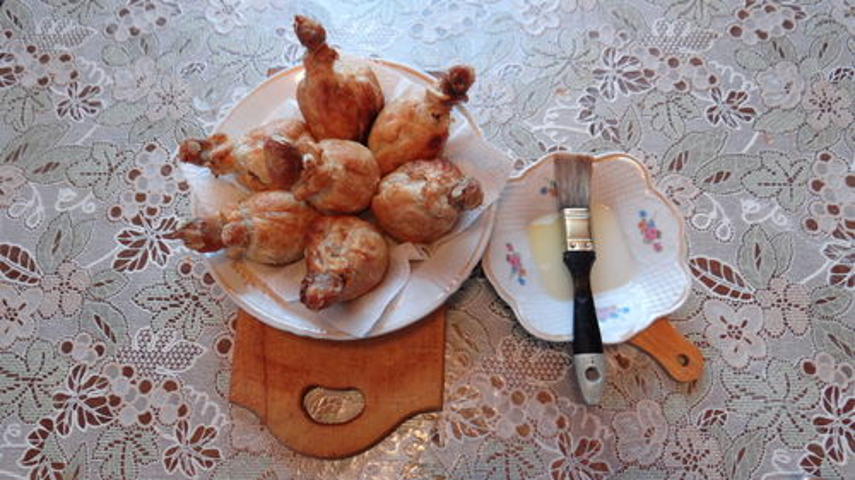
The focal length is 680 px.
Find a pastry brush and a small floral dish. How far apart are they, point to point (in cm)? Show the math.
Pastry brush: at (580, 270), depth ≈ 55.4 cm
Small floral dish: at (618, 240), depth ≈ 58.2 cm
Gap in the image plane ≈ 4.6 cm
Depth gap = 58.2 - 55.4 = 2.8 cm
Total distance = sqrt(gap in the image plane^2 + depth gap^2) = sqrt(4.6^2 + 2.8^2) = 5.4 cm
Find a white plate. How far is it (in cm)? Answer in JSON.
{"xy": [421, 275], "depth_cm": 52.5}
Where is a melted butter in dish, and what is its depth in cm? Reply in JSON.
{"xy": [604, 243], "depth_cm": 58.2}
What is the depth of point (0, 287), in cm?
60.1
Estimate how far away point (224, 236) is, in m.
0.50
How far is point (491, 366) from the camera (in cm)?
56.1
